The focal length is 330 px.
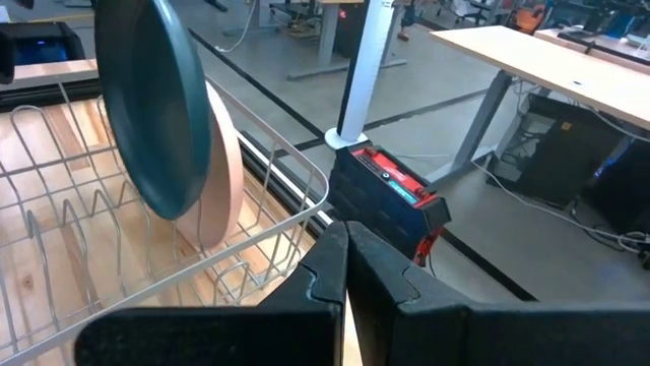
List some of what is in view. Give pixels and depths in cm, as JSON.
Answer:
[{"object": "salmon-pink plate", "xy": [219, 173], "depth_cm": 29.8}]

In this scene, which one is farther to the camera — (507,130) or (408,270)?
(507,130)

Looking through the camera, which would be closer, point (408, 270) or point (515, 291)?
point (408, 270)

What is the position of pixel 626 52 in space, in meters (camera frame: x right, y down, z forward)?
(1.528, -0.643, 1.655)

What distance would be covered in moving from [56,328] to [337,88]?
2.682 metres

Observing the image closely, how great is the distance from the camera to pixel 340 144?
6.813 ft

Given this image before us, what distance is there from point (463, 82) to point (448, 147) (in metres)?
1.398

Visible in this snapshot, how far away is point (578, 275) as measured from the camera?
1.576m

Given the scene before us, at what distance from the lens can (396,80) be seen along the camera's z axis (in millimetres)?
3118

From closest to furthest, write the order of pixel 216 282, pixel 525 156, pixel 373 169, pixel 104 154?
1. pixel 216 282
2. pixel 104 154
3. pixel 373 169
4. pixel 525 156

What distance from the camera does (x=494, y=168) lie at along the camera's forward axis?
6.839 ft

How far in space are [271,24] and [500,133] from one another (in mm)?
2839

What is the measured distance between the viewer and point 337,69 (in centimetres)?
306.8

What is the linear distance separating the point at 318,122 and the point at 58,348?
6.905 ft

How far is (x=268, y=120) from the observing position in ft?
7.341

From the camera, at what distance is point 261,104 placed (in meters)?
2.406

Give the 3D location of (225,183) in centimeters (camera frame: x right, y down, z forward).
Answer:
(-8.5, 0.3, 28.9)

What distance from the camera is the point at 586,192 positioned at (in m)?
1.981
